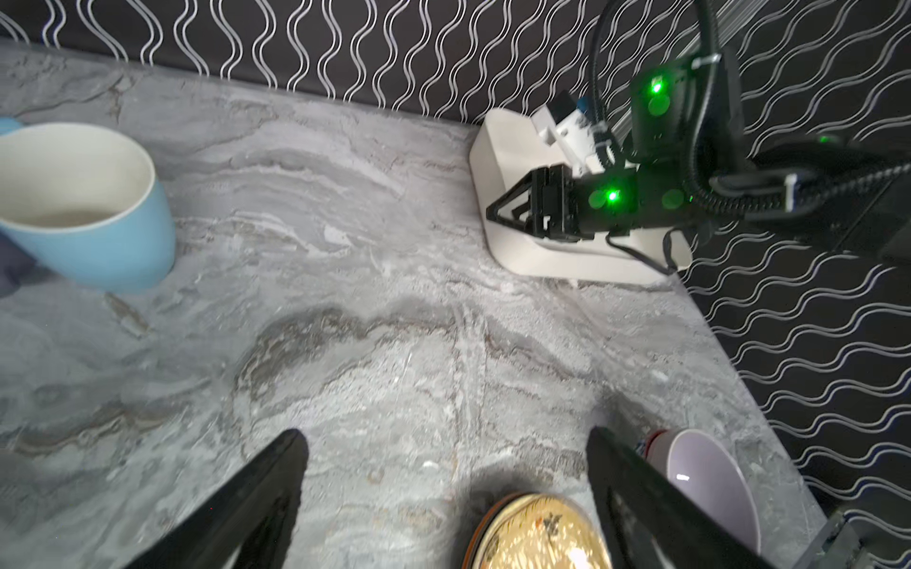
(1) How far ahead of the fingertips, along the approach axis, is the light-blue mug located at (x=98, y=236)? Measure in cm.
Solution: 12.8
(2) In the image from the wrist camera, what shift lines the gripper up on the light-blue mug located at (x=98, y=236)? Measure in cm. Use signs: + is left and down.
Solution: (21.7, -1.4)
